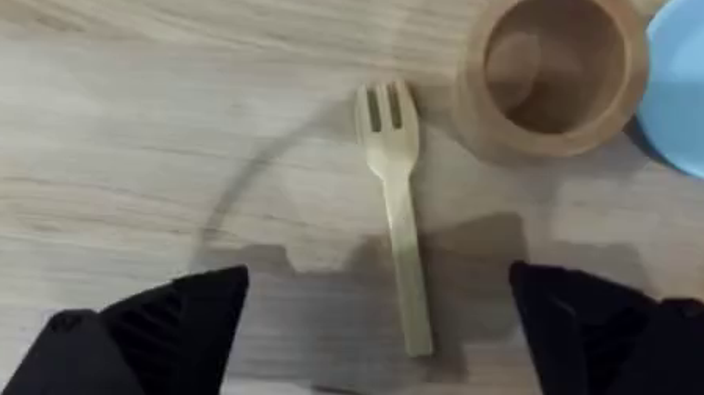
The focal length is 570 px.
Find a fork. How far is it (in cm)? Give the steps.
Position in the image: (386, 107)
Edge pixels: (379, 85), (432, 349)
Size in the image = √((432 − 379)² + (349 − 85)²) = 269 px
True size ≈ 11.2 cm
Depth = focal length × true size ÷ size in the image = 570 × 11.2 ÷ 269 = 23.7 cm
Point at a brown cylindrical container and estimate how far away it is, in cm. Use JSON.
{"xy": [552, 72], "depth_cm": 21.8}
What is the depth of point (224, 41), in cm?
24.0
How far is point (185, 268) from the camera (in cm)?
24.6
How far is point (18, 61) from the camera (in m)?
0.245
